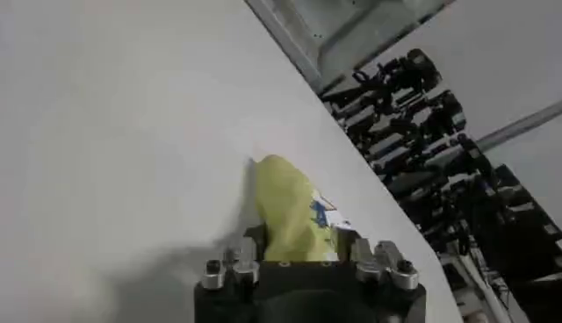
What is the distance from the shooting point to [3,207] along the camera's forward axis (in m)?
0.117

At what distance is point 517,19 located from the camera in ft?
4.219

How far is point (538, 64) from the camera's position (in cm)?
135.5

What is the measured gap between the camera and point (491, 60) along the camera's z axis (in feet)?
4.474

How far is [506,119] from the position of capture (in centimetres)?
149.1

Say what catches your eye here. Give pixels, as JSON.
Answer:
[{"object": "T-shirt", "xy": [290, 211]}]

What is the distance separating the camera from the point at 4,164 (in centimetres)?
12.4

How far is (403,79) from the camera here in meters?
1.042

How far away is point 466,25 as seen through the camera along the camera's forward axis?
129.4 cm
